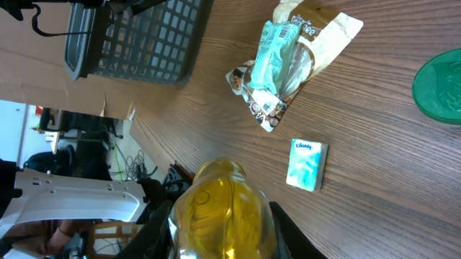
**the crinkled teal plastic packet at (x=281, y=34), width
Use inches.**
2.3 inches

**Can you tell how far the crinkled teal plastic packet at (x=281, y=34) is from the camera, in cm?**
37.9 centimeters

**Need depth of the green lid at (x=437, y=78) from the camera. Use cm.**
21.1 centimeters

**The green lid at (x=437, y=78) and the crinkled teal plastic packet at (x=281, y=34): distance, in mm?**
225 millimeters

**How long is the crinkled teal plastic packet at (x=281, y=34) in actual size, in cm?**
11.8 centimeters

